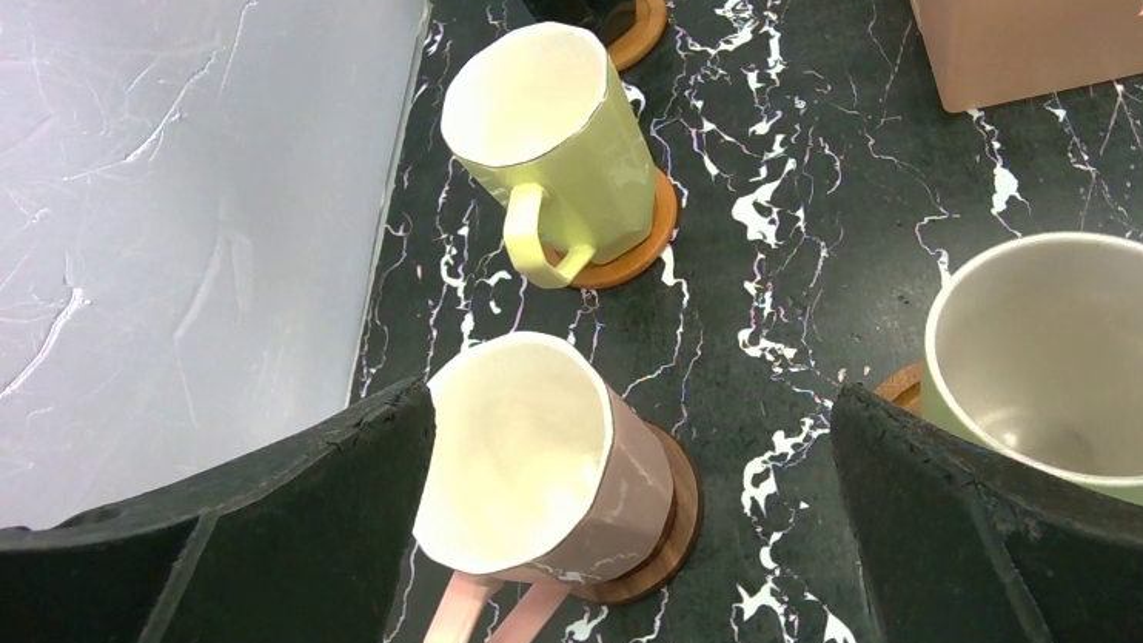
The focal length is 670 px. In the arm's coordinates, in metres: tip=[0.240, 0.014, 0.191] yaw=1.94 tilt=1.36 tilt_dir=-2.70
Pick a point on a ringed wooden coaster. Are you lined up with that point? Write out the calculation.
Ringed wooden coaster: at (646, 579)
Going straight down, the gripper lands at: (753, 525)
Gap right in the image ≈ -0.050 m
Gap up in the image ≈ -0.023 m
Image right, in the arm's axes = (cos(yaw), sin(yaw)) = (cos(1.94), sin(1.94)) = (-0.361, 0.933)
Image up, in the arm's axes = (-sin(yaw), cos(yaw)) = (-0.933, -0.361)
Move = gap right * image right + gap up * image up = -0.050 * (-0.361, 0.933) + (-0.023) * (-0.933, -0.361) = (0.040, -0.038) m
New position = tip + move = (0.240, 0.014) + (0.040, -0.038) = (0.280, -0.024) m
Length of the move = sqrt(0.040^2 + (-0.038)^2) = 0.055 m
Lined up (within 0.02 m)? 0.055 >= 0.02, so no
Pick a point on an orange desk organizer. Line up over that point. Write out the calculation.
Orange desk organizer: at (1035, 22)
Going straight down, the gripper lands at: (753, 525)
Gap right in the image ≈ 0.157 m
Gap up in the image ≈ 0.209 m
Image right, in the arm's axes = (cos(yaw), sin(yaw)) = (cos(1.94), sin(1.94)) = (-0.361, 0.933)
Image up, in the arm's axes = (-sin(yaw), cos(yaw)) = (-0.933, -0.361)
Move = gap right * image right + gap up * image up = 0.157 * (-0.361, 0.933) + 0.209 * (-0.933, -0.361) = (-0.252, 0.071) m
New position = tip + move = (0.240, 0.014) + (-0.252, 0.071) = (-0.012, 0.085) m
Length of the move = sqrt((-0.252)^2 + 0.071^2) = 0.262 m
Lined up before the move (within 0.02 m)? 0.262 >= 0.02, so no
